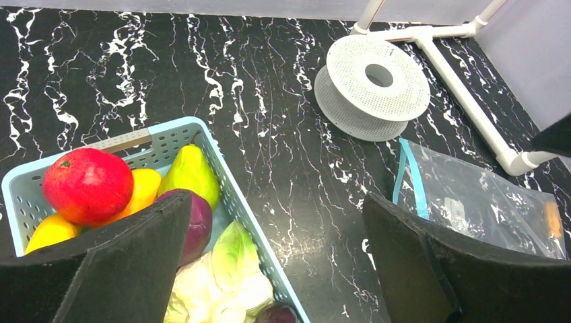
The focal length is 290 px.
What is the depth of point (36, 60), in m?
0.443
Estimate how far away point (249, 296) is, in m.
0.288
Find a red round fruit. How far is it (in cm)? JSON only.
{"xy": [88, 180], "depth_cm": 26.8}
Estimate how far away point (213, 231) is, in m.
0.377
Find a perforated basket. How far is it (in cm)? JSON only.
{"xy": [28, 208], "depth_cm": 29.6}
